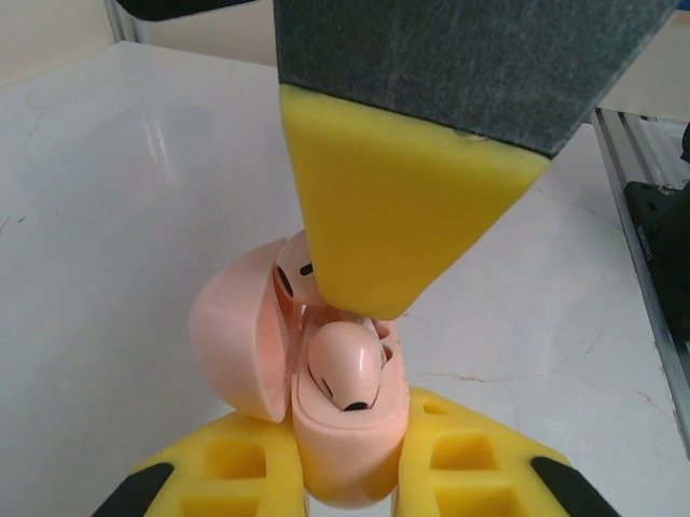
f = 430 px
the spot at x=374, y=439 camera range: 67 mm
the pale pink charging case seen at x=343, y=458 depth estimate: 68 mm
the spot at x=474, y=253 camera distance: 340 mm
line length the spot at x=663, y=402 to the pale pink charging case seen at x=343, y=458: 268 mm
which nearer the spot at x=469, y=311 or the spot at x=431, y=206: the spot at x=431, y=206
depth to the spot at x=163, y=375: 243 mm
